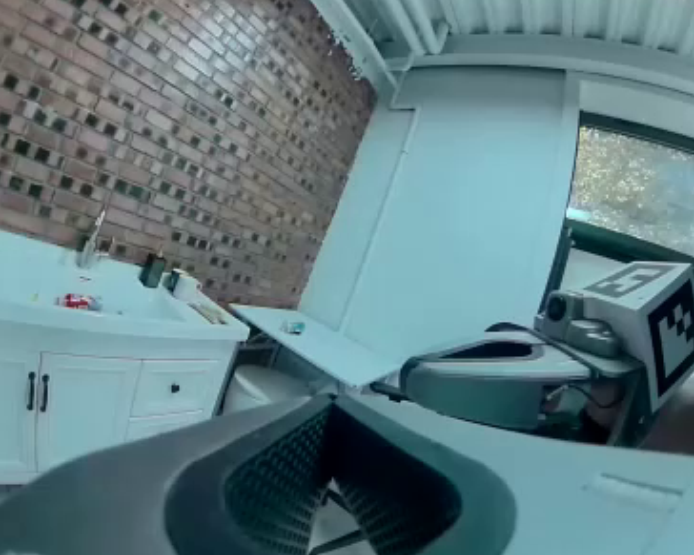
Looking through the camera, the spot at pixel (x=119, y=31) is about 0.65 meters away.
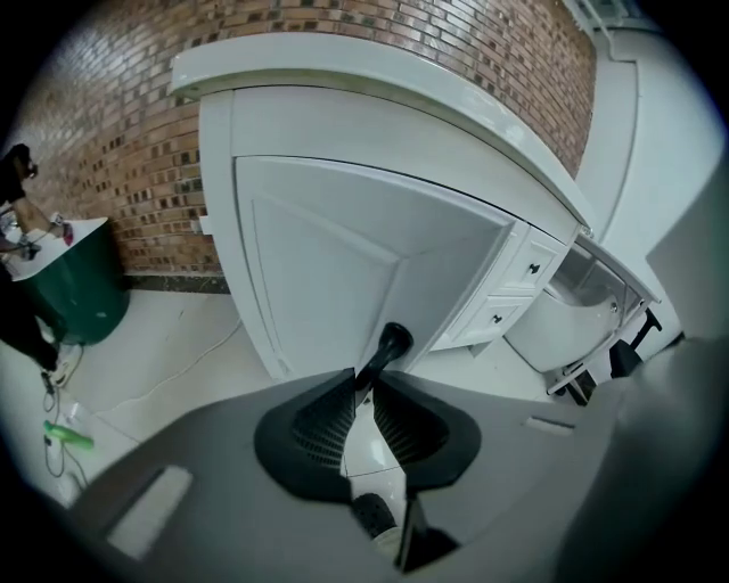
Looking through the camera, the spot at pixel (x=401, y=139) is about 0.18 meters away.
